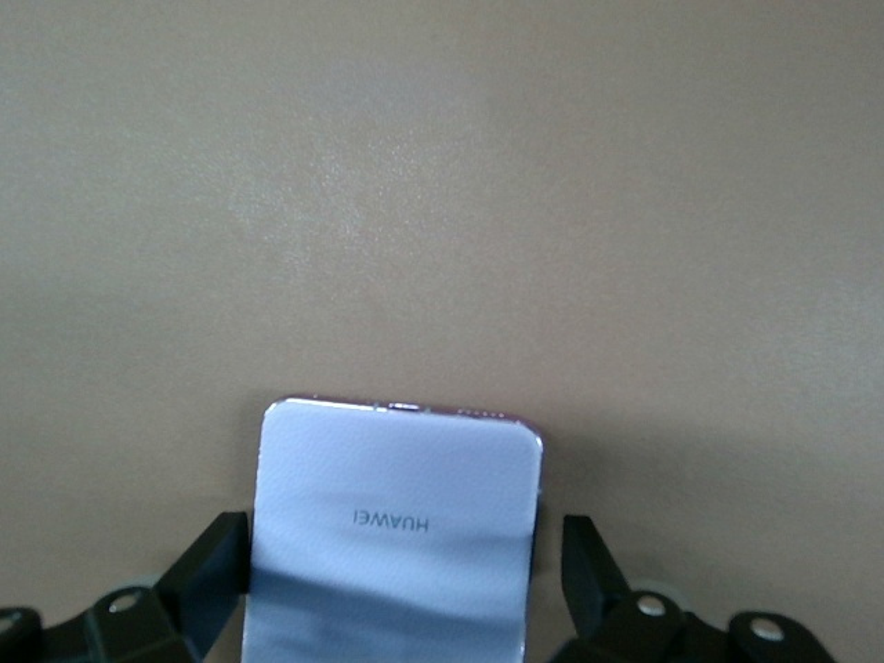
distance camera to the pale lavender-white phone located at (397, 507) (inches): 5.6
left-right and up-down from the gripper axis to the pale lavender-white phone located at (397, 507) (inches; count right and up as positive): (-0.1, 0.6)
